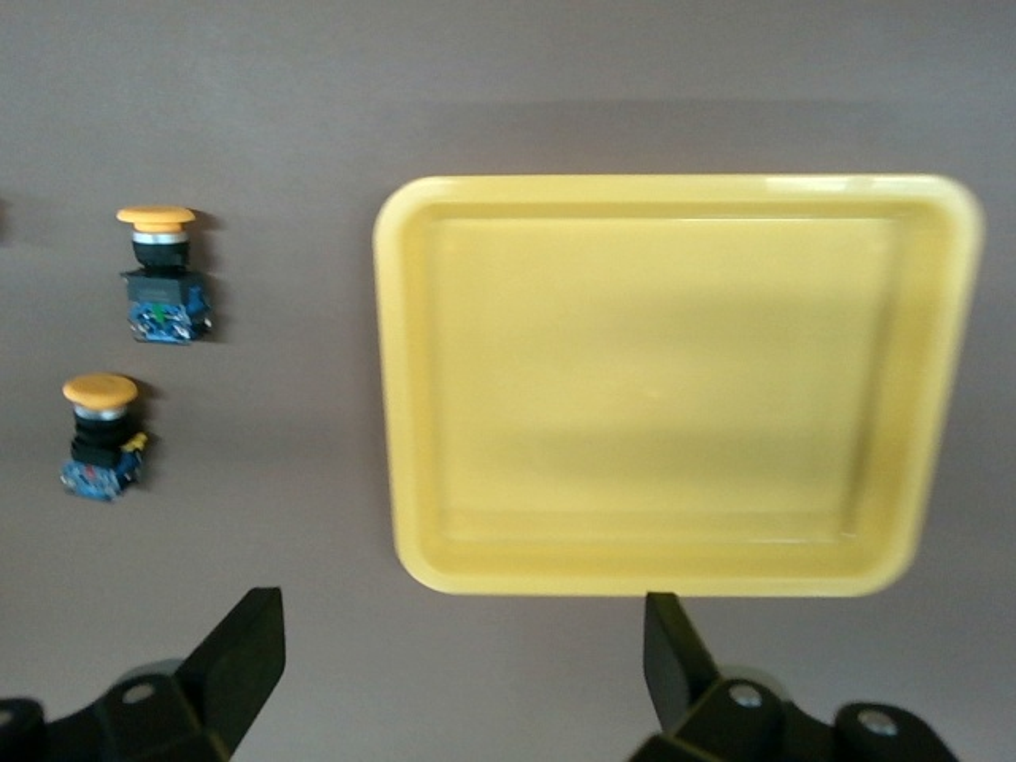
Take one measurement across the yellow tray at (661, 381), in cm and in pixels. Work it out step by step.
Physical span ≈ 33.5 cm
Edge pixels: (384, 384), (948, 384)
Span in the image = 948 - 384 = 564 px
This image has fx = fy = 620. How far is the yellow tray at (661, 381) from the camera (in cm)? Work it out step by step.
Distance = focal length · physical span / span in the image = 620 · 33.5 / 564 = 36.8 cm
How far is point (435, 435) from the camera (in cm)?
40.6
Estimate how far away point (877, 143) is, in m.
0.346
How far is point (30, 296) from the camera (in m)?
0.389
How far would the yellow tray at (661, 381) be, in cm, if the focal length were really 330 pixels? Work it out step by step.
Distance = focal length · physical span / span in the image = 330 · 33.5 / 564 = 19.6 cm
